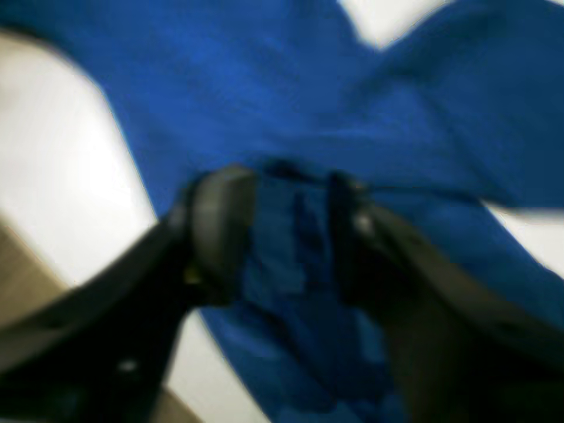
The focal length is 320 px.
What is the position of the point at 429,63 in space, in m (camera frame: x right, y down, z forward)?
(0.073, -0.074, 0.156)

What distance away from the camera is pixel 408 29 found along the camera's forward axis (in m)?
0.156

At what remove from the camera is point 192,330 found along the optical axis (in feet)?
0.557

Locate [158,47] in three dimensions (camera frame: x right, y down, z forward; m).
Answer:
(-0.064, -0.086, 0.173)

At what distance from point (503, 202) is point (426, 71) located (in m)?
0.076

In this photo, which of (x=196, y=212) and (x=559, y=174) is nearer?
(x=196, y=212)

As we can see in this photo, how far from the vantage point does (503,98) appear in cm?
15.4

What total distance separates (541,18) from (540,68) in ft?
0.082

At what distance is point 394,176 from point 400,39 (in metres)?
0.070

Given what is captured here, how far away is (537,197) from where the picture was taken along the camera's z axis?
15.2 centimetres

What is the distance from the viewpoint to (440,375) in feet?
0.200

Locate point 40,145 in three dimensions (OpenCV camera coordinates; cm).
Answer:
(-12.8, -3.5, 17.7)

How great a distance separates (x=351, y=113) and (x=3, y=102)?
7.20 inches

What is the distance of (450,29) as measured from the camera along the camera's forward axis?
0.153 metres

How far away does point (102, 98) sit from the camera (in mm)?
174

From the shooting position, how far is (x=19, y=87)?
17.6 cm

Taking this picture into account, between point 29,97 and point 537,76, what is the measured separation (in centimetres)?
26.1

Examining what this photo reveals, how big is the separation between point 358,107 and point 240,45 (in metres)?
0.071

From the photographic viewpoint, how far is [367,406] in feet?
0.504

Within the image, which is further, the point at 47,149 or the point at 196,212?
the point at 47,149
